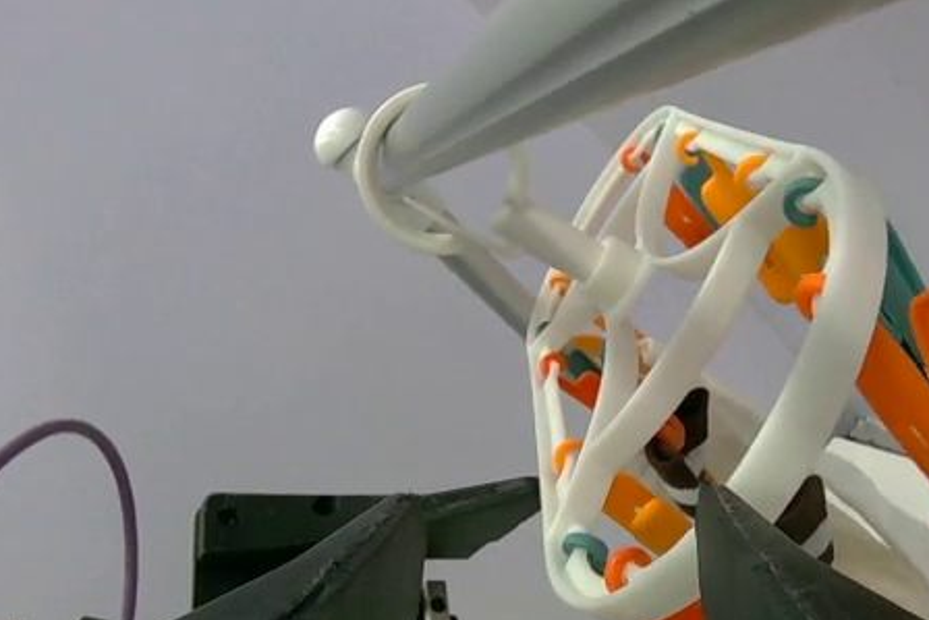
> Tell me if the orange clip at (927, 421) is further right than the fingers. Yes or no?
Yes.
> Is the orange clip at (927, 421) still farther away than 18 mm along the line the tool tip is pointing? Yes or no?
Yes.
